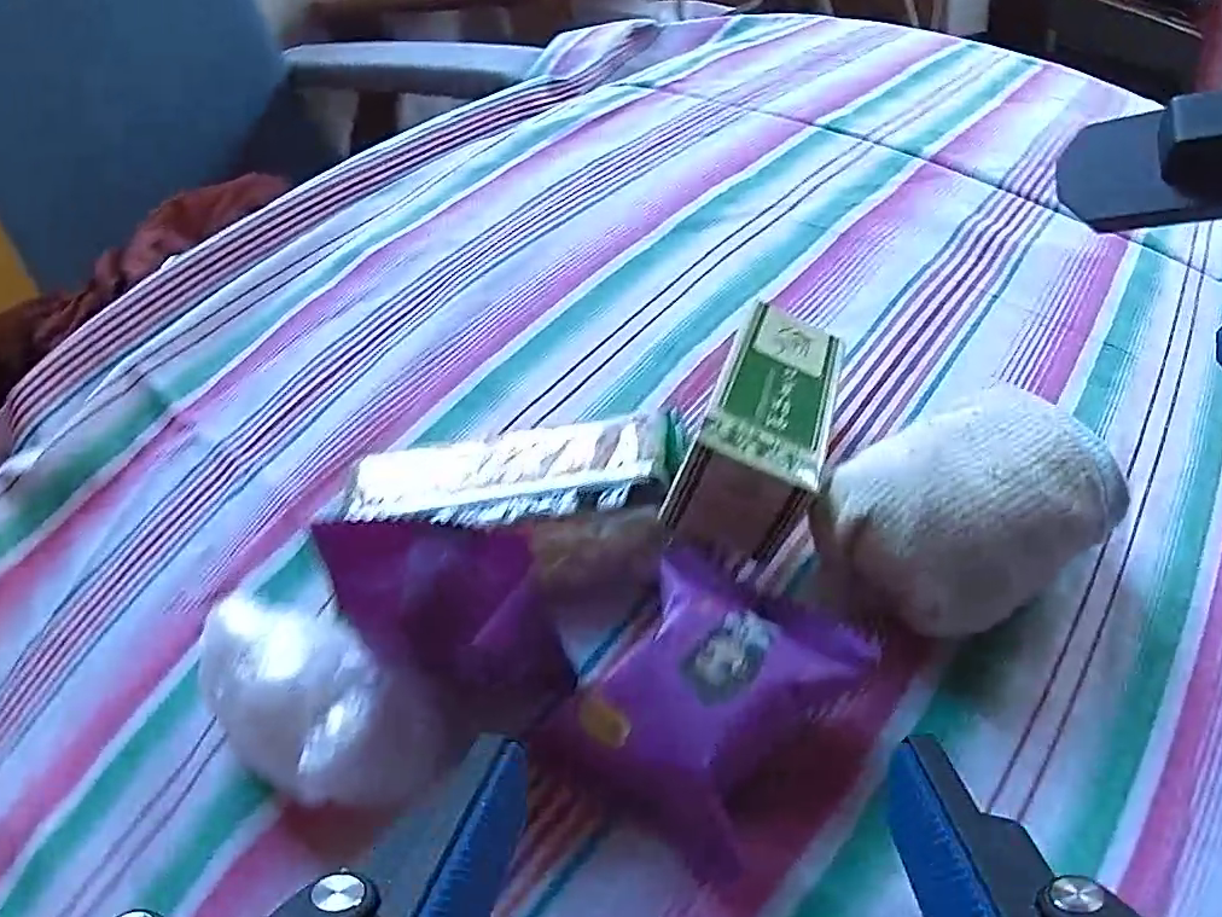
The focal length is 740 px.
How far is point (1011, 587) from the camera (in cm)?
16.1
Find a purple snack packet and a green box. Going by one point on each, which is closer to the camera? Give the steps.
Purple snack packet: pixel (710, 697), depth ~ 14.9 cm
Green box: pixel (764, 431), depth ~ 17.5 cm
Comparison: 14.9 < 17.5
Closer: purple snack packet
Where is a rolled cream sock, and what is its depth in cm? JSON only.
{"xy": [976, 510], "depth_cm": 15.7}
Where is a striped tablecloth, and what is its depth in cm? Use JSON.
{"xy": [964, 190], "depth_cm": 31.8}
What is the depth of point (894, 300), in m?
0.266
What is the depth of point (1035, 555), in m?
0.160
